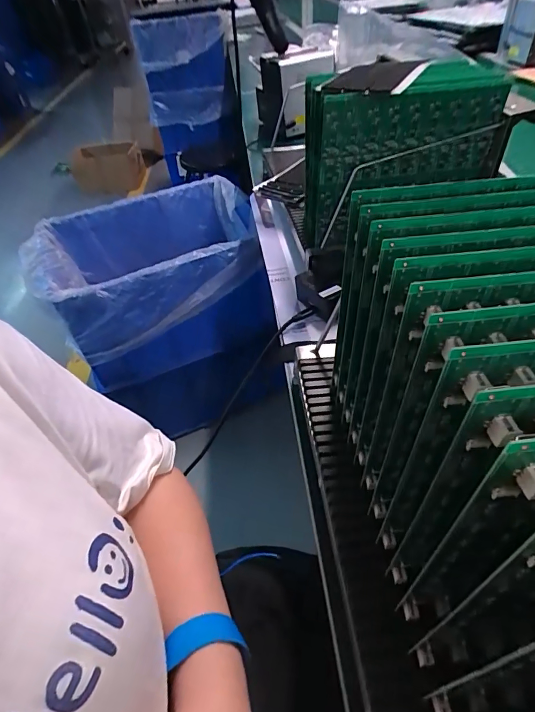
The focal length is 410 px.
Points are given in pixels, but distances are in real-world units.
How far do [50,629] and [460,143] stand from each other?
1.801ft

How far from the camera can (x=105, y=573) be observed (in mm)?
204

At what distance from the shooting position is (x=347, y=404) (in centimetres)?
32.2

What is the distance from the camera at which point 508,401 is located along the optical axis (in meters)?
0.132

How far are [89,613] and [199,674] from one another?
8.2cm

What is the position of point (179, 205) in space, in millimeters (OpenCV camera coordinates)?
(-252, -433, 1173)

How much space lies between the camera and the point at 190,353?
107.0 centimetres

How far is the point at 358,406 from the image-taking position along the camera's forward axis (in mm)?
297

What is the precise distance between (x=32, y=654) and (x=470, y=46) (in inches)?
69.73

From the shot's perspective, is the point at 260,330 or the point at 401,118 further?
the point at 260,330

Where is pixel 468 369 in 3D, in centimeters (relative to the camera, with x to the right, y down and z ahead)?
(7.4, 0.5, 15.0)

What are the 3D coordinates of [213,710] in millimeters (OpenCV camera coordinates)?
(-28, 183, 211)

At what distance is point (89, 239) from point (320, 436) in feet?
3.489

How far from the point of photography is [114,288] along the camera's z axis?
84.2 centimetres

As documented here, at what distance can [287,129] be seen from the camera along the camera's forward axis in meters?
0.905

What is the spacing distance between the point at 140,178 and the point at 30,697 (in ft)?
9.446

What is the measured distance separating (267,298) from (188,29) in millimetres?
1538

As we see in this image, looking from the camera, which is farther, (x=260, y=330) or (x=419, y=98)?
(x=260, y=330)

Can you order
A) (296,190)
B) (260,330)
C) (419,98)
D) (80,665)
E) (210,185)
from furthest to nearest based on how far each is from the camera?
1. (210,185)
2. (260,330)
3. (296,190)
4. (419,98)
5. (80,665)

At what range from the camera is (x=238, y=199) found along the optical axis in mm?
1094

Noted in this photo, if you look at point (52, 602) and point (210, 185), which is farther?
point (210, 185)

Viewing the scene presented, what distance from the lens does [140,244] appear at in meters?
1.210

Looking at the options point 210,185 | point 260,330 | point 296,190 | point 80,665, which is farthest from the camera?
point 210,185
